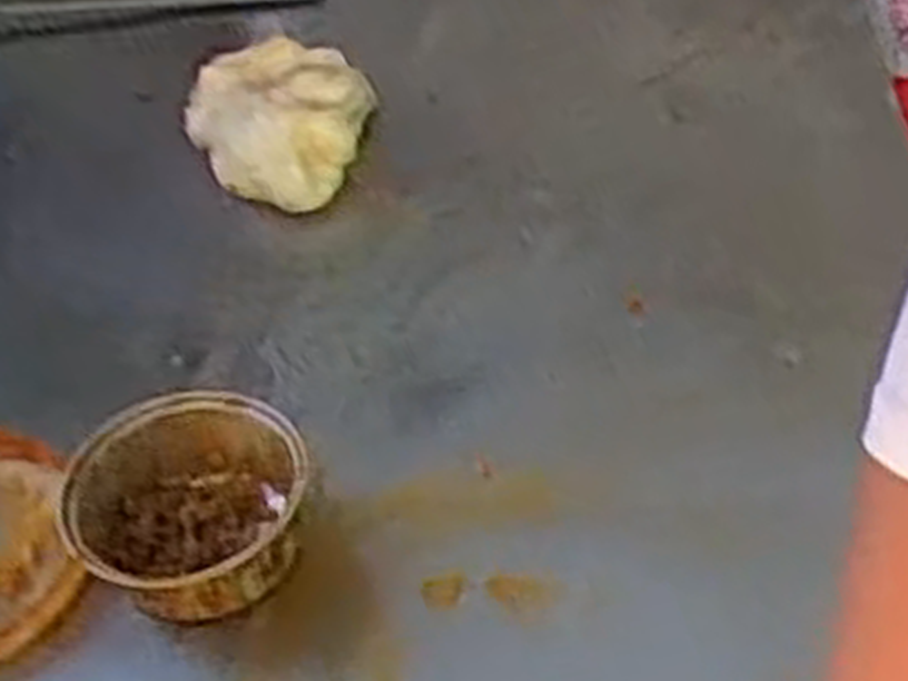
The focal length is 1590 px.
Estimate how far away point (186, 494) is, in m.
0.528
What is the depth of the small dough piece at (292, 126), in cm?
70.9
